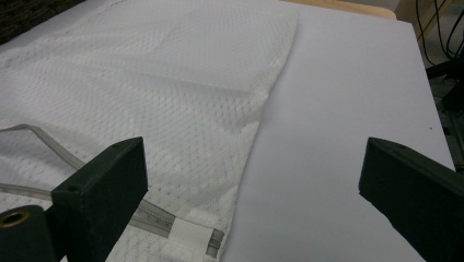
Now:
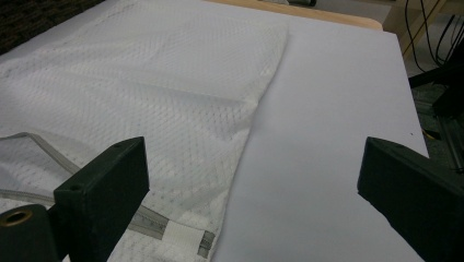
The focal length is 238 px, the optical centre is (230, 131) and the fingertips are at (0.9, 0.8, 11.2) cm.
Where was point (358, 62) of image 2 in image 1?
[372, 53]
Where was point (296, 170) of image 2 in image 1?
[307, 166]
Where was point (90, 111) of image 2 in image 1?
[93, 103]
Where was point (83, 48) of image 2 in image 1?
[86, 38]
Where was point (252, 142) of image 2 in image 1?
[262, 135]
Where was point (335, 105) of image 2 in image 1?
[347, 98]
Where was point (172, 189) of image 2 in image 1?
[178, 184]
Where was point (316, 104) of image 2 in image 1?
[328, 96]
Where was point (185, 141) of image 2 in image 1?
[192, 134]
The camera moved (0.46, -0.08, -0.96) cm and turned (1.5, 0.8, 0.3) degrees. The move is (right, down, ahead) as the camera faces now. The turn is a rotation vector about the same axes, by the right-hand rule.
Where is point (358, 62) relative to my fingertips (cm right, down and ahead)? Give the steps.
Same point in image 1: (372, 53)
Lens distortion: small
Without the rotation = (372, 53) rotated by (-1.5, -0.8, -0.3) degrees = (366, 60)
Parallax in x = 366 - 358 = 8 px, too small to triangulate
Estimated depth ≈ 28.6 cm
Right of the camera = (x - centre x) * depth / focal length = (358 - 230) * 28.6 / 238 = 15.4 cm
Down from the camera = (y - centre y) * depth / focal length = (62 - 131) * 28.6 / 238 = -8.3 cm
Offset = (right, down, depth) - fingertips = (15.4, -8.3, 28.6) - (0.9, 0.8, 11.2) = (14.5, -9.1, 17.4) cm
Would the fingertips close on that exact spot? no
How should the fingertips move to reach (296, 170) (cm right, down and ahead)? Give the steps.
Same point in image 1: (307, 166)
Lens distortion: small
Without the rotation = (307, 166) rotated by (-1.5, -0.8, -0.3) degrees = (304, 172)
Parallax in x = 304 - 296 = 8 px, too small to triangulate
Estimated depth ≈ 18.3 cm
Right of the camera = (x - centre x) * depth / focal length = (296 - 230) * 18.3 / 238 = 5.1 cm
Down from the camera = (y - centre y) * depth / focal length = (170 - 131) * 18.3 / 238 = 3.0 cm
Offset = (right, down, depth) - fingertips = (5.1, 3.0, 18.3) - (0.9, 0.8, 11.2) = (4.2, 2.2, 7.1) cm
Would the fingertips close on that exact spot? no
